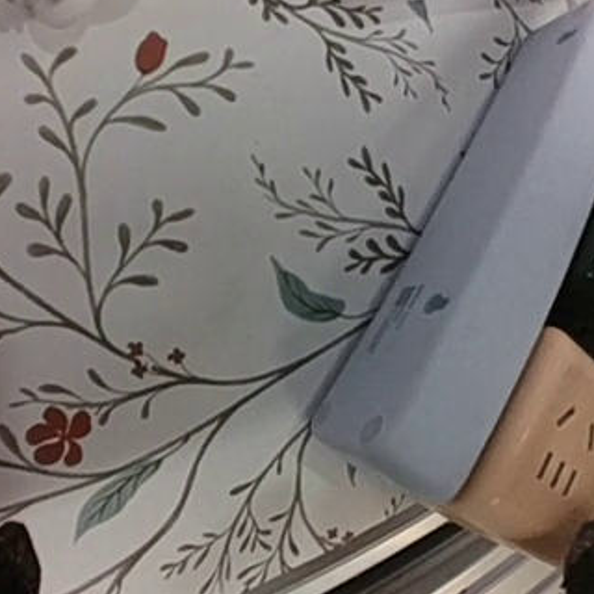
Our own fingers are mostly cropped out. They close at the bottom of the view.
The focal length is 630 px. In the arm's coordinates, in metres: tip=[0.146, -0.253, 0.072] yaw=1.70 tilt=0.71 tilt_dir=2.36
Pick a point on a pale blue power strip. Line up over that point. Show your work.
Pale blue power strip: pixel (411, 409)
Where the gripper would land: (146, 446)
Gap right in the image ≈ 0.049 m
Gap up in the image ≈ 0.014 m
Image right, in the arm's axes = (cos(yaw), sin(yaw)) = (cos(1.70), sin(1.70)) = (-0.129, 0.992)
Image up, in the arm's axes = (-sin(yaw), cos(yaw)) = (-0.992, -0.129)
Move = gap right × image right + gap up × image up = 0.049 × (-0.129, 0.992) + 0.014 × (-0.992, -0.129) = (-0.020, 0.047) m
Target = tip + move = (0.146, -0.253) + (-0.020, 0.047) = (0.126, -0.206) m
Distance to move = √((-0.020)² + 0.047²) = 0.051 m
Lined up before the move (within 0.02 m)? 0.051 ≥ 0.02, so no
